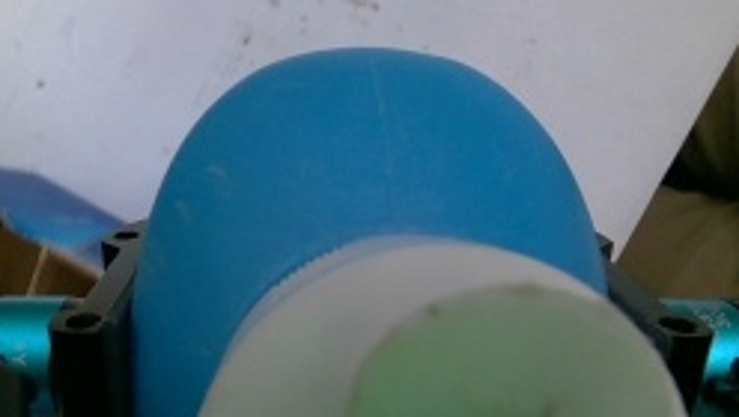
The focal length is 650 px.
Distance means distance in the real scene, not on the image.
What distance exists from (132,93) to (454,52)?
22.3 centimetres

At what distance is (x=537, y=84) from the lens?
1.505ft

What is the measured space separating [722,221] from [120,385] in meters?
0.635

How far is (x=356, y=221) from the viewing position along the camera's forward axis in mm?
76

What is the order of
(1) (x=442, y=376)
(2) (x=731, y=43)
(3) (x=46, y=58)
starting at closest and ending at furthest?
(1) (x=442, y=376) < (3) (x=46, y=58) < (2) (x=731, y=43)

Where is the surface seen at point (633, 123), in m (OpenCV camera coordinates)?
(0.175, -0.056, 0.463)

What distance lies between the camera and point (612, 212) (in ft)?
1.516

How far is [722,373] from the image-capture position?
0.092 metres

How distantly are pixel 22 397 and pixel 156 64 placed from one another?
411 mm

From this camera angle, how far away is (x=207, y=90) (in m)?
0.445

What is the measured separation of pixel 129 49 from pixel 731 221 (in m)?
0.533

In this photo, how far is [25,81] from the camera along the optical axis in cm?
43.7

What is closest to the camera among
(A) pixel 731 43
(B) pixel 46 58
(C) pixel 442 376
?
(C) pixel 442 376

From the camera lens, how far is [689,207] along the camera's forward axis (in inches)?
24.54

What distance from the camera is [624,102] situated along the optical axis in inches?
18.20

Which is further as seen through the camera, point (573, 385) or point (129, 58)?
point (129, 58)

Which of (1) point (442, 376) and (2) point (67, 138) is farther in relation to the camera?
(2) point (67, 138)

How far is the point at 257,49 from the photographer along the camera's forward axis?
447 mm

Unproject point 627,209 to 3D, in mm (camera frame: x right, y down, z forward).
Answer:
(173, 2, 463)

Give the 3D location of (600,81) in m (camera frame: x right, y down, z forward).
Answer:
(0.153, -0.084, 0.461)

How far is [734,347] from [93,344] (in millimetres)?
86

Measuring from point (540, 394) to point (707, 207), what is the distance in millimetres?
644

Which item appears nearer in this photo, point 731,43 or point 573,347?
point 573,347
